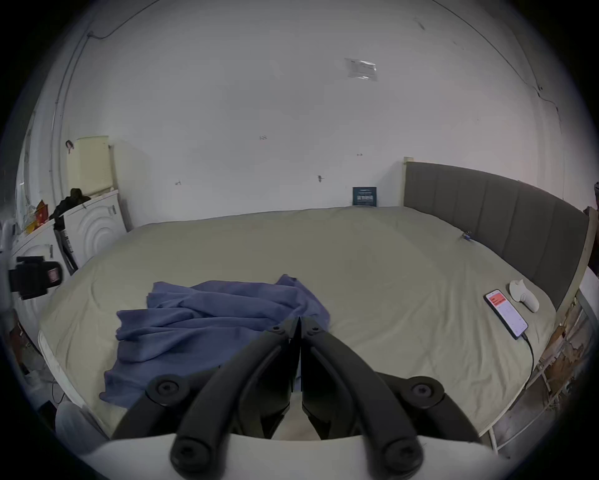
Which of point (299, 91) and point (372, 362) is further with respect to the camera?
point (299, 91)

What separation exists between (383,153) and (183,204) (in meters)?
1.44

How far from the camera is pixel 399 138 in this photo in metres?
0.98

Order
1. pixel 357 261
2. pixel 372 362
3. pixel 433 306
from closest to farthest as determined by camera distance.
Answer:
pixel 372 362 → pixel 433 306 → pixel 357 261

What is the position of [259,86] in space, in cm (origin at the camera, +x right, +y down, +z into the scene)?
(-24.6, -94.7, 80.5)

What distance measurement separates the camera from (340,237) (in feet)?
2.15

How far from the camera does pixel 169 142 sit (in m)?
0.89

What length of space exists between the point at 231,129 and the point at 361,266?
105.8 cm

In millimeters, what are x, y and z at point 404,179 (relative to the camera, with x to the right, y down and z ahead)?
(707, -408, 1016)

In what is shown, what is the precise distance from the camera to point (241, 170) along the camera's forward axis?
1.02 meters

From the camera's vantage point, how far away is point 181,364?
8.02 inches

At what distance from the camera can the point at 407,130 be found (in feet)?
3.11

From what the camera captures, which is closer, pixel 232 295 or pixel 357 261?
pixel 232 295

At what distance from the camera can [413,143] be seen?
3.238ft

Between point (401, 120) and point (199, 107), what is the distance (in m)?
1.36

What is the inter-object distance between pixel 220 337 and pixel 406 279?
44.1 centimetres

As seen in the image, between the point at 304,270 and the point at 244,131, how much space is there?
3.097ft

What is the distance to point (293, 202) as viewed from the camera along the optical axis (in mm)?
1129

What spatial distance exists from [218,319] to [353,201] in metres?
1.08

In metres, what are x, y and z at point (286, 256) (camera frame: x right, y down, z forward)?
(-0.039, 0.049, 0.544)

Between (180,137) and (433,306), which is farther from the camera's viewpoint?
(180,137)

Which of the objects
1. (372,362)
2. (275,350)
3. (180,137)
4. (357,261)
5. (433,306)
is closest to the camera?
(275,350)

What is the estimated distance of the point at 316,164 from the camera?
104.2 cm
